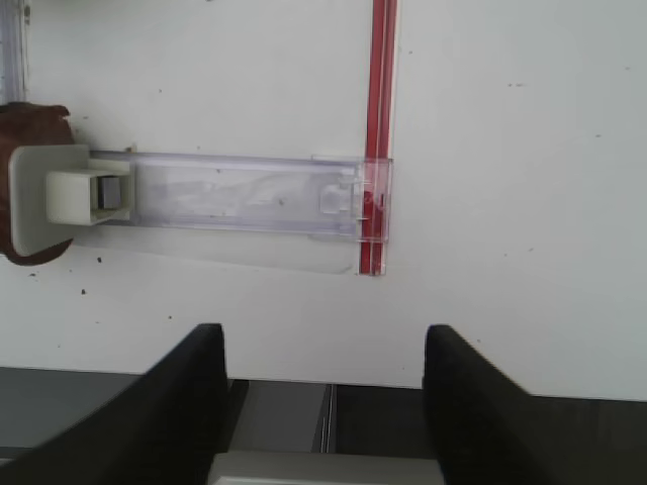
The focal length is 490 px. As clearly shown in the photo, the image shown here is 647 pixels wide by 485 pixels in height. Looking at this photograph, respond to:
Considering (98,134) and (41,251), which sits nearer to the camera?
(41,251)

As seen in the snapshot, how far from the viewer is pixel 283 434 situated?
0.255 m

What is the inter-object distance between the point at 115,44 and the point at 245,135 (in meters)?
0.068

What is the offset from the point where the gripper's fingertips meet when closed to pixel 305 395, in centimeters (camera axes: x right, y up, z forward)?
(-1.0, -5.3, 13.4)

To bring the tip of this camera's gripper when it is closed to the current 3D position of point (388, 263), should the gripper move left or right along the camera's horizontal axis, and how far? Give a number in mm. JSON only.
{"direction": "right", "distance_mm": 30}

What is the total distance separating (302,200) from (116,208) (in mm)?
80

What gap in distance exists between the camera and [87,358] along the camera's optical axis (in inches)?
9.62

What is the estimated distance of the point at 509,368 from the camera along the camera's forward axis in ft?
0.788

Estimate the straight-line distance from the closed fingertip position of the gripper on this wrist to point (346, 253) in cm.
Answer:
11.5

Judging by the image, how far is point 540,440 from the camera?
71 millimetres

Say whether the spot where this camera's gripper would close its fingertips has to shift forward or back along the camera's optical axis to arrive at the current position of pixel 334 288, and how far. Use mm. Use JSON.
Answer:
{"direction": "forward", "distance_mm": 116}

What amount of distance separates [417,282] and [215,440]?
14.3 cm

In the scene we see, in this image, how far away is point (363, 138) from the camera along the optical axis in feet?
0.730

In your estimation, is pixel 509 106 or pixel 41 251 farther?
pixel 509 106

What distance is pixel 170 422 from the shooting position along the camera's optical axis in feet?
0.272

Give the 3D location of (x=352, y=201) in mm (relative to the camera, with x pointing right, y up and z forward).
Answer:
(12, 12, 227)

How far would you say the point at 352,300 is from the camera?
0.236 metres

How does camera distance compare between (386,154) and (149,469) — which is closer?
(149,469)

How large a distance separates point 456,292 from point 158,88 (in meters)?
0.166

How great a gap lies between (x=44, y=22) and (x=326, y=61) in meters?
0.124

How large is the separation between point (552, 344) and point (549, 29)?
0.469 feet

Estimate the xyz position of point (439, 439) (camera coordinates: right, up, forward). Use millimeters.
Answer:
(24, -45, 106)

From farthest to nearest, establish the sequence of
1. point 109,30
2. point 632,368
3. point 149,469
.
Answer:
point 632,368 → point 109,30 → point 149,469

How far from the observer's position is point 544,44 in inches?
8.43

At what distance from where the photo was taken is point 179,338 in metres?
0.242

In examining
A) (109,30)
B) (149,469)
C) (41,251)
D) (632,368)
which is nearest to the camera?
(149,469)

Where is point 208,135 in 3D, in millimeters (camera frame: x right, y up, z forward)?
(-53, 41, 224)
